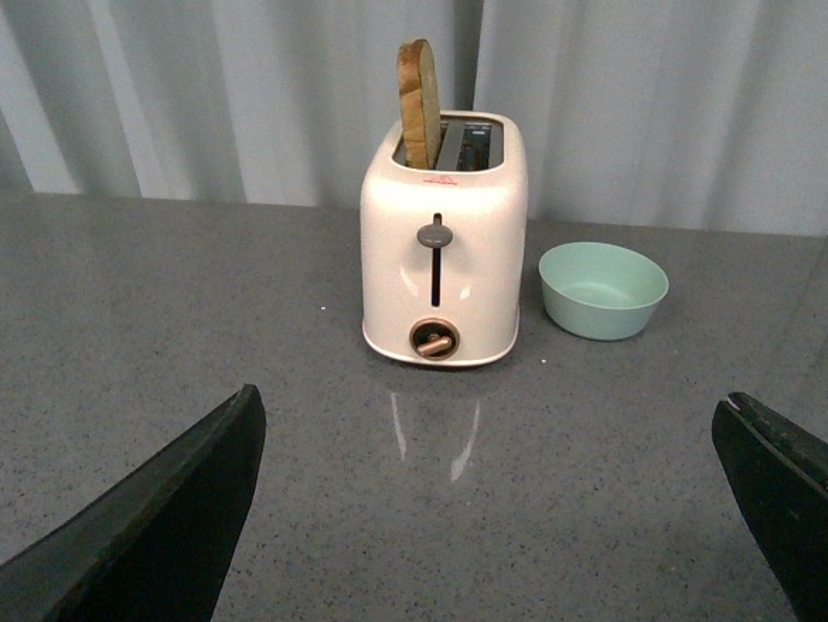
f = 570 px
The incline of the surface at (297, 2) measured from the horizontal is 85 deg.
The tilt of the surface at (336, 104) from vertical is 3 deg.
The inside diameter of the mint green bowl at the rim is 0.12 meters.
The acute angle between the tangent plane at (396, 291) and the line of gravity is 1 deg.
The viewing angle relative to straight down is 56 deg.
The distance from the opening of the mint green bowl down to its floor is 0.04 meters.
